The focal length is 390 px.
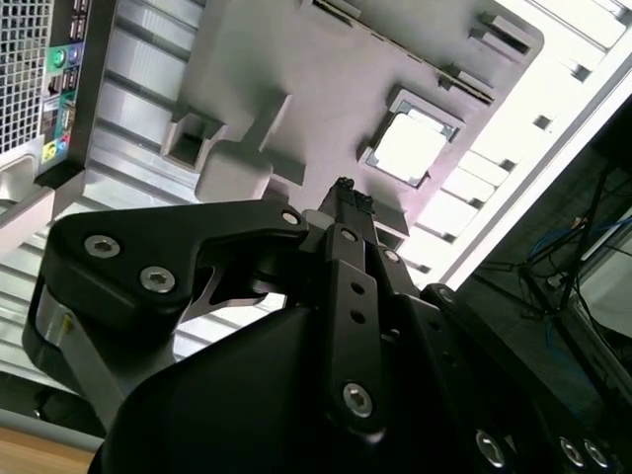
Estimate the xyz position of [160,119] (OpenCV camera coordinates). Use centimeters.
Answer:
(-12.3, -9.2, 31.1)

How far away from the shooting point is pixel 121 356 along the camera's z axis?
6.9 cm

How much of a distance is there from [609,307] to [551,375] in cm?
52.2

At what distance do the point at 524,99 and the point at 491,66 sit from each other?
41 mm

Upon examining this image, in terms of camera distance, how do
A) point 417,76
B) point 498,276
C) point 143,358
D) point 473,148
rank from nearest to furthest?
point 143,358
point 417,76
point 473,148
point 498,276

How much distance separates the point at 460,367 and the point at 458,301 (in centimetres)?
4.0

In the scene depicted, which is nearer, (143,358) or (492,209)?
(143,358)

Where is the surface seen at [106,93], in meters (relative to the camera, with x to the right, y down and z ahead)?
(-0.161, -0.110, 0.301)

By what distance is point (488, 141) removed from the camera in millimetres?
309

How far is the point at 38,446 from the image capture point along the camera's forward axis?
2.586 ft

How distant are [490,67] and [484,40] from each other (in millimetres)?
30

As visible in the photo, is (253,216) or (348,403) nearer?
(348,403)

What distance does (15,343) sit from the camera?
0.459 meters

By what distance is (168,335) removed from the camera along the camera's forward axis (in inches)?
2.95

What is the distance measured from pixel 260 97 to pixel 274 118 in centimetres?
6.7

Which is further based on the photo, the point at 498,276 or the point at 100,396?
the point at 498,276

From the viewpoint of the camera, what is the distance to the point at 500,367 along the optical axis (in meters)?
0.095

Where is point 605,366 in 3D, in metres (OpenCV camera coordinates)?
(0.703, 0.318, 0.933)

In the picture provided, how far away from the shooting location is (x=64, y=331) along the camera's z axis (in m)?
0.075

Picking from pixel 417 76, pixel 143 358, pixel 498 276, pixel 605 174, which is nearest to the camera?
pixel 143 358

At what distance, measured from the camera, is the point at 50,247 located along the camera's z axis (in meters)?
0.071

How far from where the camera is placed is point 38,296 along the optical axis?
0.077 m

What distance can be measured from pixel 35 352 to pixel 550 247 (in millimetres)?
1377
